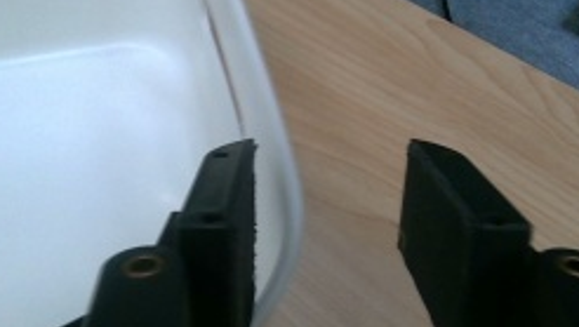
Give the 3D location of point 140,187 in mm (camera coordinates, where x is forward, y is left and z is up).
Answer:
(206, 61, -10)

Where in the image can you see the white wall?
[257,128]

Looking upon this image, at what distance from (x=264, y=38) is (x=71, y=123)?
10.4cm

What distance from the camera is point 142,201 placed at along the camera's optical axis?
0.203 metres

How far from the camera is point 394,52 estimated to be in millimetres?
265

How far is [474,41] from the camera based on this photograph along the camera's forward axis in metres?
0.275

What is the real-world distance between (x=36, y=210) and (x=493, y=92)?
0.213 metres

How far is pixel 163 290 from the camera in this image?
2.53 inches

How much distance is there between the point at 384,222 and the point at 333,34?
0.114m

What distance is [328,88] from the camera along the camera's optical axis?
0.811 ft

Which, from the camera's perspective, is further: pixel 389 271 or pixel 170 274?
pixel 389 271

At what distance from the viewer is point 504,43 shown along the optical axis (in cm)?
120.7

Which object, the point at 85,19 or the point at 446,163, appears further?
the point at 85,19

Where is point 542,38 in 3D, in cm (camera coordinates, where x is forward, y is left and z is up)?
(122.8, -60.4, 29.8)

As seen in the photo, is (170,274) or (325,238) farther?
(325,238)

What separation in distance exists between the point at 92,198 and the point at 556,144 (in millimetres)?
205

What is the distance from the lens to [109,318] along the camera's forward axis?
0.059m

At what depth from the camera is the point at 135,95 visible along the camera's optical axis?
0.234m
